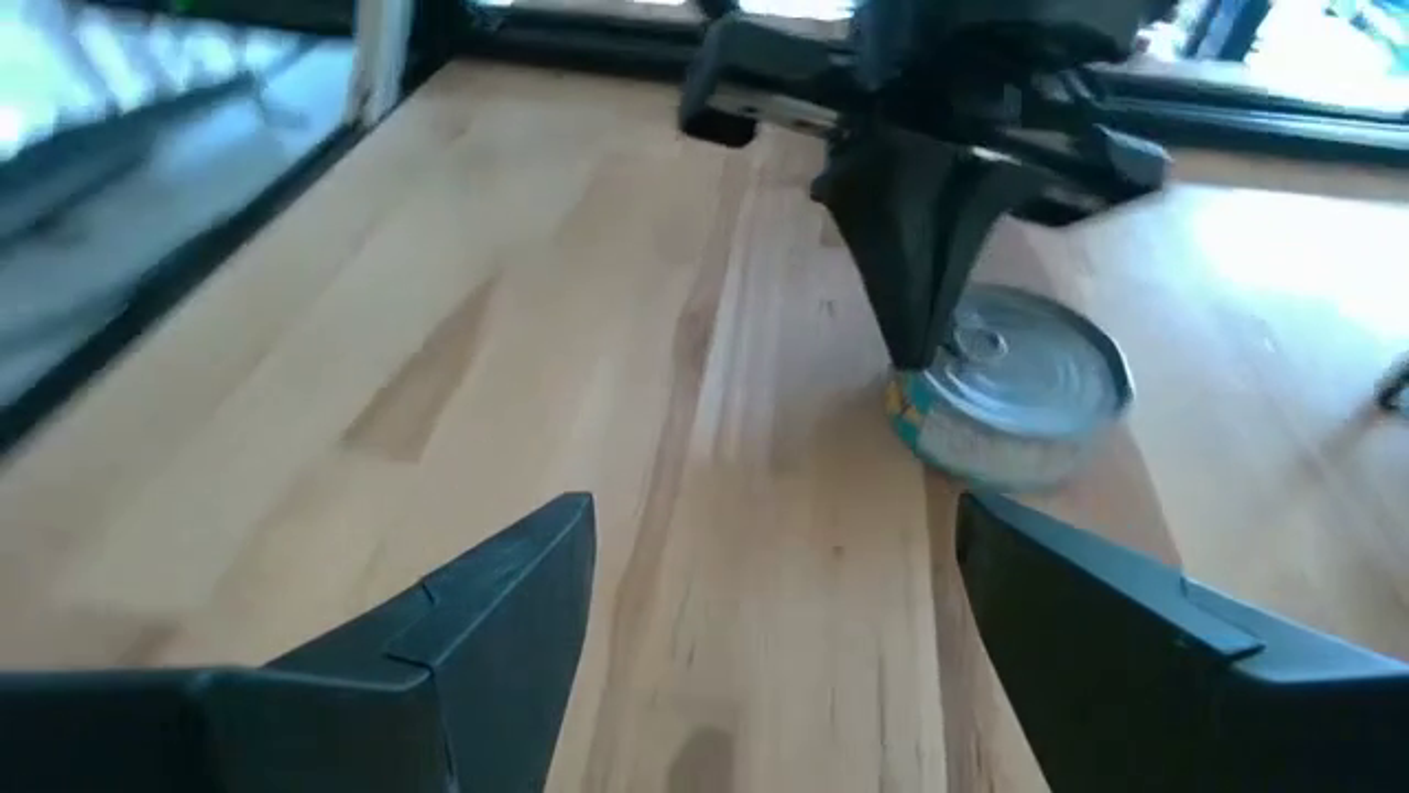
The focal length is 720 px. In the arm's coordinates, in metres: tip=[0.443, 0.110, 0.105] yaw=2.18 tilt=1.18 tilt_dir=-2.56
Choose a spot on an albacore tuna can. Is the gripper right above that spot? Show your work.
Albacore tuna can: pixel (1005, 415)
Spot straight below the gripper: (737, 785)
Offset right in the picture ≈ 0.094 m
Offset up in the picture ≈ 0.112 m
Picture right, in the arm's axes = (cos(yaw), sin(yaw)) = (cos(2.18), sin(2.18)) = (-0.572, 0.820)
Picture up, in the arm's axes = (-sin(yaw), cos(yaw)) = (-0.820, -0.572)
Move = offset right * picture right + offset up * picture up = 0.094 * (-0.572, 0.820) + 0.112 * (-0.820, -0.572) = (-0.146, 0.013) m
Target = tip + move = (0.443, 0.110) + (-0.146, 0.013) = (0.297, 0.123) m
Distance to move = sqrt((-0.146)^2 + 0.013^2) = 0.147 m
Lined up (within 0.02 m)? 0.147 >= 0.02, so no
